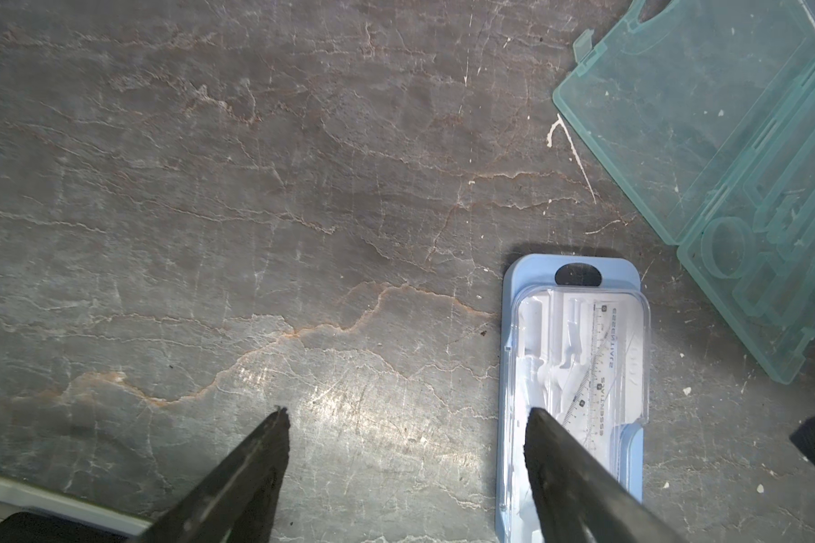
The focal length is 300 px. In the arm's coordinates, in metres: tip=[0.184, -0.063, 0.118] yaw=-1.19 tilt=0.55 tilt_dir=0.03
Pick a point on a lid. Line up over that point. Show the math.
Lid: pixel (672, 95)
Where the gripper would land: (373, 351)
Offset right in the image ≈ 0.244 m
Offset up in the image ≈ 0.185 m
Image right, in the arm's axes = (cos(yaw), sin(yaw)) = (cos(-1.19), sin(-1.19)) = (0.372, -0.928)
Image up, in the arm's axes = (-sin(yaw), cos(yaw)) = (0.928, 0.372)
Move = offset right × image right + offset up × image up = 0.244 × (0.372, -0.928) + 0.185 × (0.928, 0.372) = (0.262, -0.158) m
Target = tip + move = (0.184, -0.063) + (0.262, -0.158) = (0.446, -0.221) m
Length of the move = √(0.262² + (-0.158)²) = 0.306 m
Lined up already (within 0.02 m)? 0.306 ≥ 0.02, so no
